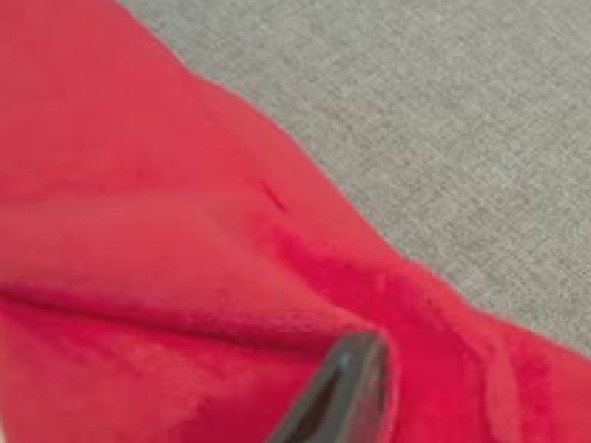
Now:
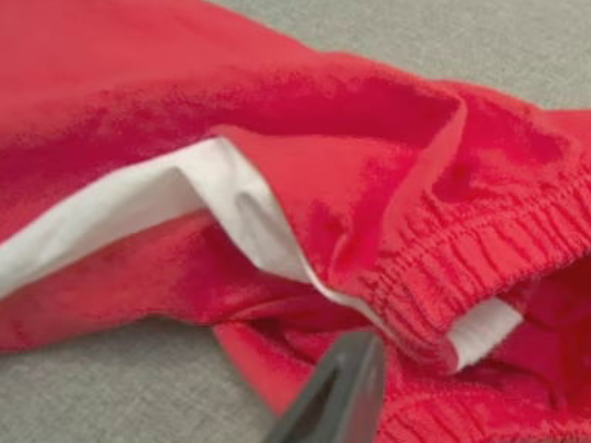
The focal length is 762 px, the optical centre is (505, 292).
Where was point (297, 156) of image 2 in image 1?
[53, 402]
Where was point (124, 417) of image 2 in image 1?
out of view
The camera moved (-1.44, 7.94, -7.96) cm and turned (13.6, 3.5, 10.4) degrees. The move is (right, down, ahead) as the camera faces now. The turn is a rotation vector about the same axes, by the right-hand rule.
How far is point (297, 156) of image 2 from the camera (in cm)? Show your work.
Same point in image 1: (53, 402)
Lens distortion: small
Corrected for the turn = (53, 402) rotated by (-13.6, -3.5, -10.4) degrees = (-4, 703)
Parallax in y = 703 - 156 = 547 px
Pixels from centre = 703 - 292 = 411 px
Depth = (focal length * move down - pixels from centre * move ahead) / parallax = (762 * 7.94 - 411 * (-7.96)) / 547 = (6050.28 - (-3271.56)) / 547 = 9321.84 / 547 = 17.0 cm
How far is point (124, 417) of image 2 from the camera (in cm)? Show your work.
Same point in image 1: out of view, so can't triangulate
Estimated depth: about 18.3 cm
